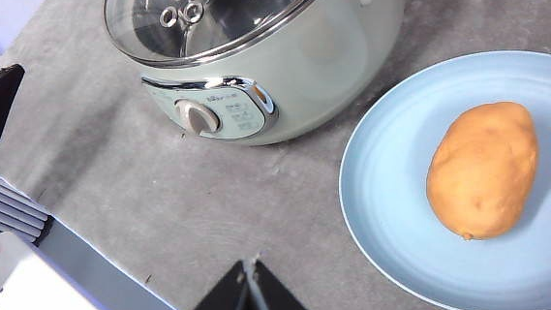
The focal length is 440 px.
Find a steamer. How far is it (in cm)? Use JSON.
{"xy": [319, 44], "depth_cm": 31.4}
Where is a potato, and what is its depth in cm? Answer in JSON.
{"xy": [483, 170], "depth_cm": 26.7}
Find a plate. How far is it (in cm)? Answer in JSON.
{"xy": [386, 219], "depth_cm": 33.6}
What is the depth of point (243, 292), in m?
0.11
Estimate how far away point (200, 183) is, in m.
0.44
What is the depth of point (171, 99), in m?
0.36
